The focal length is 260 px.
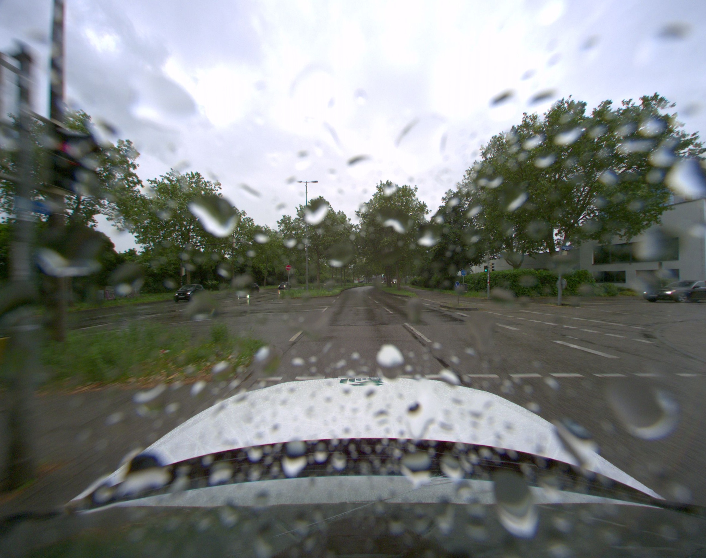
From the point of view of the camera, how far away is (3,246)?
16772 millimetres

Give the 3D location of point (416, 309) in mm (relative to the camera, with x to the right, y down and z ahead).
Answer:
(3067, 1674, 13923)

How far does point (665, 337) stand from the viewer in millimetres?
7088

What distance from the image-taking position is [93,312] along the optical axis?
1763cm

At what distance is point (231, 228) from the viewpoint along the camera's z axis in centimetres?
3856

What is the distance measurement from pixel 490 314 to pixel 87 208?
25.9 meters

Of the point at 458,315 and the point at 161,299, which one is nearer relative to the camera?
the point at 458,315

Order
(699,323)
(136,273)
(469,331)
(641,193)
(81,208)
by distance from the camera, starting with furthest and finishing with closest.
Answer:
1. (136,273)
2. (641,193)
3. (81,208)
4. (699,323)
5. (469,331)

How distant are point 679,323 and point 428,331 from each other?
959 cm

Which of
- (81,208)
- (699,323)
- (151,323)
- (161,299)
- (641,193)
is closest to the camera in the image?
(151,323)

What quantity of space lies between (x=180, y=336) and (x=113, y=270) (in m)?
27.2

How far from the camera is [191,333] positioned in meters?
6.36

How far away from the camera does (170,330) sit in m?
6.23

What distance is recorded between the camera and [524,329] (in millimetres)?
8296

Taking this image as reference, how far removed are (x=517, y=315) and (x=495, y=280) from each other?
1604 cm

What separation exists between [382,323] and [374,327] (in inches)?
32.4

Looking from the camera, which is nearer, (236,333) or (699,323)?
(236,333)

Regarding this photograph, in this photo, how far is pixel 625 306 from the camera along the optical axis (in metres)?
14.5

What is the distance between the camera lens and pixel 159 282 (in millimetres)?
37819

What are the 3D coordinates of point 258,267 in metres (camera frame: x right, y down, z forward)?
(-22.13, -2.16, 58.87)

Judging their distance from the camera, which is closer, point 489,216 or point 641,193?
point 641,193

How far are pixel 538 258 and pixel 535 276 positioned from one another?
80.0ft

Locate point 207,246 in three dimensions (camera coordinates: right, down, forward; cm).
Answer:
(-1924, -393, 3378)
